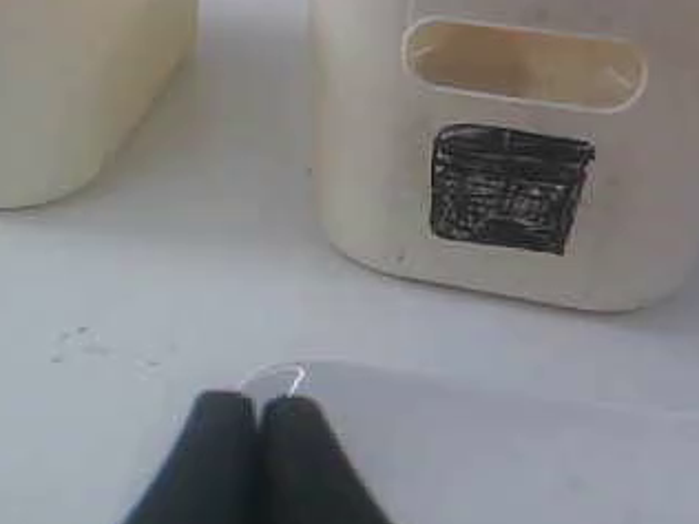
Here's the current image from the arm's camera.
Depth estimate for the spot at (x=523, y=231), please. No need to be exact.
42 centimetres
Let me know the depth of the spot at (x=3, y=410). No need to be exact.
38 centimetres
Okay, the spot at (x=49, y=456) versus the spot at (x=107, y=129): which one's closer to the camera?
the spot at (x=49, y=456)
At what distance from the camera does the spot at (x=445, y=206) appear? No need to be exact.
42 centimetres
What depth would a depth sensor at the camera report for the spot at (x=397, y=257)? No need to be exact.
45 centimetres
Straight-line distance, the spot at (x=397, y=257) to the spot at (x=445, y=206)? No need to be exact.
4 centimetres
